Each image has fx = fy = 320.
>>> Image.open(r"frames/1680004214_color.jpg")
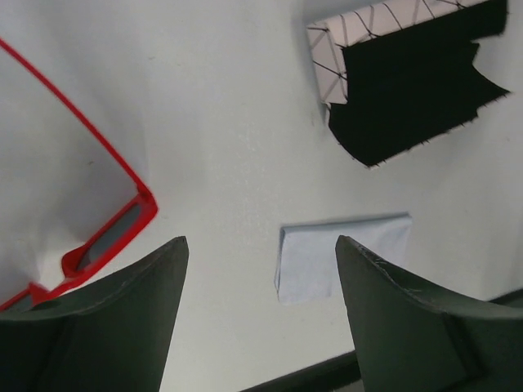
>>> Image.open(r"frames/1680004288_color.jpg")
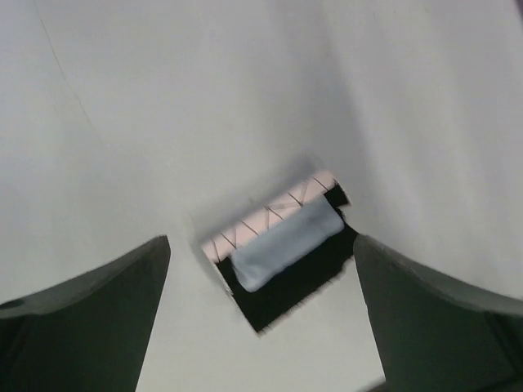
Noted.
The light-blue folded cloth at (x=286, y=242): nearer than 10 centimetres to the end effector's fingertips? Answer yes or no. no
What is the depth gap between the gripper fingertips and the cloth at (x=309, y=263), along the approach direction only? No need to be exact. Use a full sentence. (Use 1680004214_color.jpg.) The forward offset of the cloth at (x=309, y=263) from the gripper's fingertips along the approach axis is 5 centimetres.
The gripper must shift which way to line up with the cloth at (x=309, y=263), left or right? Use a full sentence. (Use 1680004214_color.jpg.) To bring the tool in line with the cloth at (x=309, y=263), nudge it right.
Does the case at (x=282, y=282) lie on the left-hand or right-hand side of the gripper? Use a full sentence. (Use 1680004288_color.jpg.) The case at (x=282, y=282) is positioned to the gripper's right.
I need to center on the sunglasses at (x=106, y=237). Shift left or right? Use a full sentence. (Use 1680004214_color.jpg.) The side of the gripper that the sunglasses at (x=106, y=237) is on is the left.
